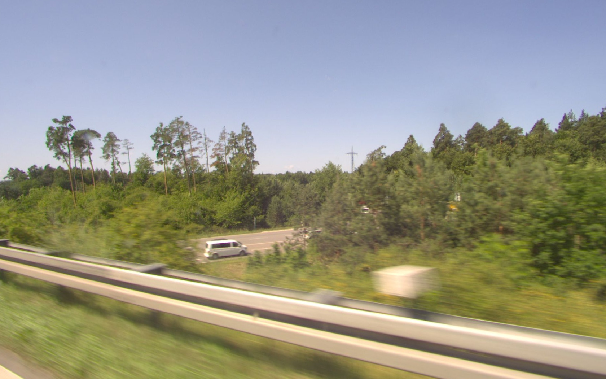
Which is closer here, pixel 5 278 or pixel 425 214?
pixel 5 278

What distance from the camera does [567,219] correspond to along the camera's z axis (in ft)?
55.3

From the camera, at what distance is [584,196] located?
17.5 metres

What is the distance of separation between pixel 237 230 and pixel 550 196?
59250 millimetres

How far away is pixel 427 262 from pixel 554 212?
752 cm

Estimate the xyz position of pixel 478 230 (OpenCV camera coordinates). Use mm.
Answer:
(11444, 2545, 23010)

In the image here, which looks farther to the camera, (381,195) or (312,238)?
(312,238)

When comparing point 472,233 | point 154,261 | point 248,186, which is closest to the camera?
point 154,261

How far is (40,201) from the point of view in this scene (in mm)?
75655

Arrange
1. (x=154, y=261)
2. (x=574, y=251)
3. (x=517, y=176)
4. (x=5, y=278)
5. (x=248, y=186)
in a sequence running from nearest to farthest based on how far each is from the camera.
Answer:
(x=5, y=278), (x=154, y=261), (x=574, y=251), (x=517, y=176), (x=248, y=186)

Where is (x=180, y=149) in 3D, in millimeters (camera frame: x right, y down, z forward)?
(-26662, -8253, 77551)

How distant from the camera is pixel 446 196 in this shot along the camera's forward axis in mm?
25261

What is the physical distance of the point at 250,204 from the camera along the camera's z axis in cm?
7991

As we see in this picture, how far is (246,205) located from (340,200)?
5160cm

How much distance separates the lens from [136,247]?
9198 millimetres

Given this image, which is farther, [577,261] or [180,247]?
[577,261]

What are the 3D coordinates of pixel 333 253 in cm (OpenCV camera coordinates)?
(248, 500, 2853)

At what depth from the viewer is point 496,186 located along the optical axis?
911 inches

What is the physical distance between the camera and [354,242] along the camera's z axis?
23.5m

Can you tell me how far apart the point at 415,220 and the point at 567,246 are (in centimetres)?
819

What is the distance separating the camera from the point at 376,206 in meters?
22.4

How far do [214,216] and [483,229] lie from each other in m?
55.8

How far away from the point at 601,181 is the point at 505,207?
450cm
